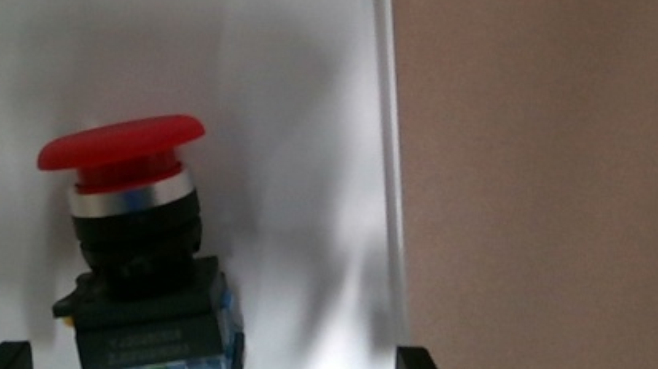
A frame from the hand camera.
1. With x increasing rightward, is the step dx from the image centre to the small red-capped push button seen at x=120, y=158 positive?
No.
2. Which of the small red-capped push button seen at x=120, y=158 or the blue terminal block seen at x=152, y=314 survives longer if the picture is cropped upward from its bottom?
The small red-capped push button.
